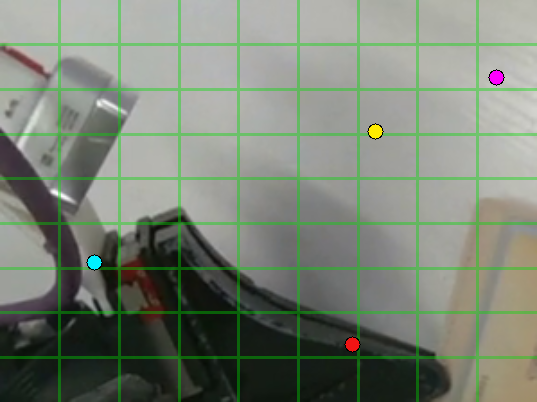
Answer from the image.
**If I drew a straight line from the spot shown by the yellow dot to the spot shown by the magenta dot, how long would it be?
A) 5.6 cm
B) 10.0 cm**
A) 5.6 cm

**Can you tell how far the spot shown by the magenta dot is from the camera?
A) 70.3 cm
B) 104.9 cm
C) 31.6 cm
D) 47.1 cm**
C) 31.6 cm

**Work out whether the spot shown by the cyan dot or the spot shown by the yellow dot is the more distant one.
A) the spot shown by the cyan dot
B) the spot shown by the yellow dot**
B) the spot shown by the yellow dot

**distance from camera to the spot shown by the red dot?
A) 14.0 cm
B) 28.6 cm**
B) 28.6 cm

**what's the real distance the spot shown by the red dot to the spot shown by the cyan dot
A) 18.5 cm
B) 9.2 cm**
B) 9.2 cm

